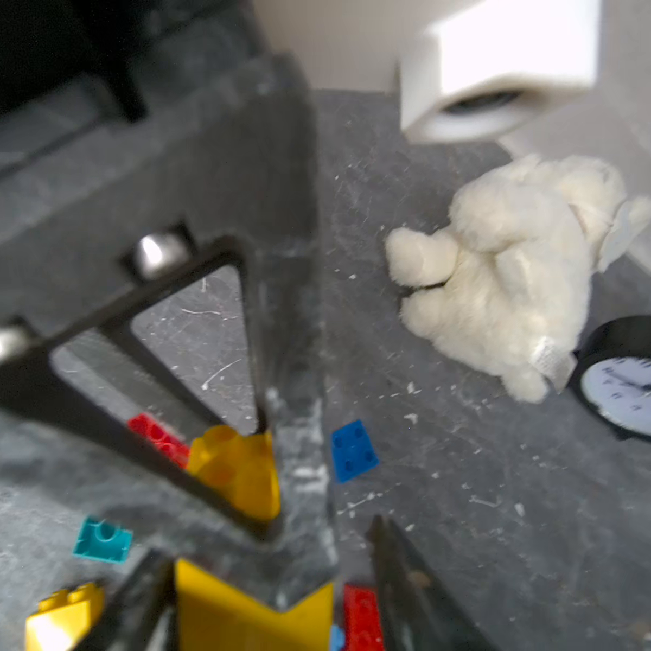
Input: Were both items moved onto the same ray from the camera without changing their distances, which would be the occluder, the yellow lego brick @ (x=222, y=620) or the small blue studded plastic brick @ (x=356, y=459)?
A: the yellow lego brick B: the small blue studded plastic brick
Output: A
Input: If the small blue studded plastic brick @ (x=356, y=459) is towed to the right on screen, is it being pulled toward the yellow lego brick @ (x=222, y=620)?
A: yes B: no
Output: B
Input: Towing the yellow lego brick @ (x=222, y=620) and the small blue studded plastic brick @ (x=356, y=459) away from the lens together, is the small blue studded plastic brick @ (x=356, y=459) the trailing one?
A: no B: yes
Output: A
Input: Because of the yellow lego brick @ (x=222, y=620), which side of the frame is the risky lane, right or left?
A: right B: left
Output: B
